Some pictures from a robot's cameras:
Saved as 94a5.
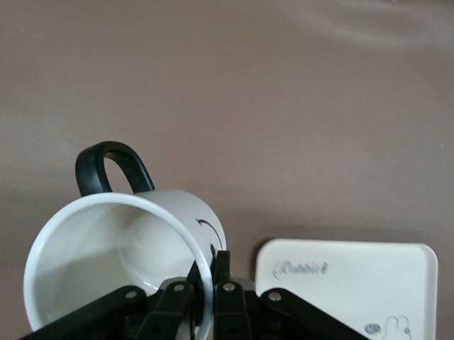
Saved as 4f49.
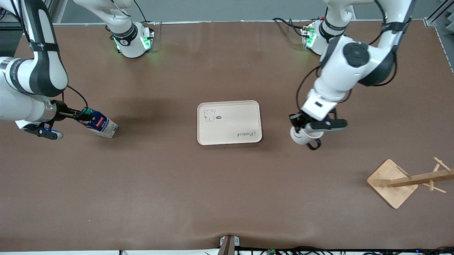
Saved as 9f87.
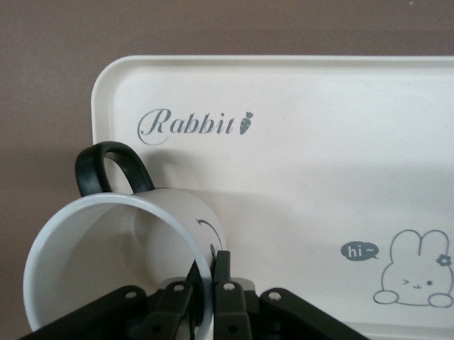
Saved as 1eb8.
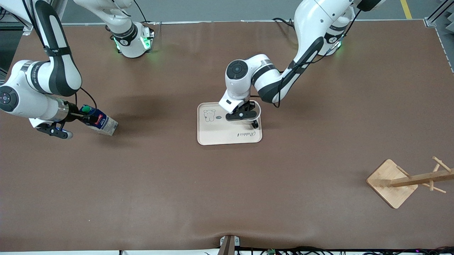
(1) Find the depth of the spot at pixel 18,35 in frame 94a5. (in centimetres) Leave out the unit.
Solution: 36.4
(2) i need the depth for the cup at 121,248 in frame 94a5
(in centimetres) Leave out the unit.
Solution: 19.5
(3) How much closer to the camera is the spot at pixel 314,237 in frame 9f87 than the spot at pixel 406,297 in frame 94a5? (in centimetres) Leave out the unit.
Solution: 23.5
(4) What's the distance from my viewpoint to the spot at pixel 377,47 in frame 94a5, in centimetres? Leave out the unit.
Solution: 45.0
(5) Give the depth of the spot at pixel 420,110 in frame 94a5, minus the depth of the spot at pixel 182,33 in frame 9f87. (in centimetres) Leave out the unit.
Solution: 26.2
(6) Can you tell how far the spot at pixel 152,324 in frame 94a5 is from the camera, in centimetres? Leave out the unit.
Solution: 8.8
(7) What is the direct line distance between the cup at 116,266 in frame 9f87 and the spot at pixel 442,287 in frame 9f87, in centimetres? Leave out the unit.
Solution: 24.1
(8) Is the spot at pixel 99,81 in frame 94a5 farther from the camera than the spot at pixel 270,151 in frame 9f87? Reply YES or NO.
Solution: YES
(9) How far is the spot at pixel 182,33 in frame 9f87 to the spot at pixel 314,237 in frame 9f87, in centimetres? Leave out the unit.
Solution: 18.1
